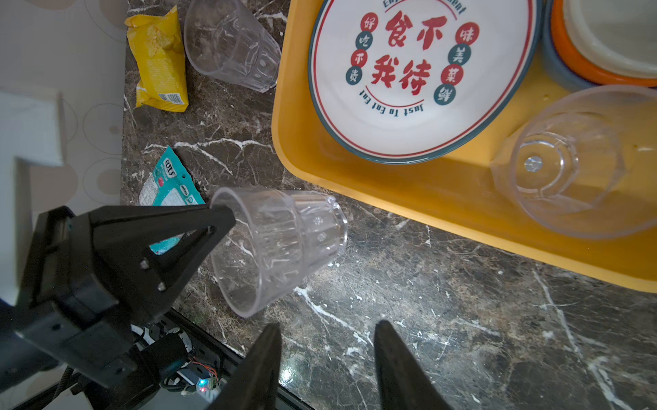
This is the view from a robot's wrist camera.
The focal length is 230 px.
Prompt: Suppose the picture is rotated 270 degrees counterclockwise. Is the yellow-orange plastic bin located at 441,192 then in the bottom or top half?
Response: Bottom.

Prompt: To tow the teal packet located at 167,190 toward the nearer side edge of the picture, do you pull it left?
Response: Yes.

Prompt: Would at least one of these be false in the camera view: 'the teal packet located at 167,190 is left of the gripper', 'the gripper is right of the teal packet located at 167,190'?
Response: No.

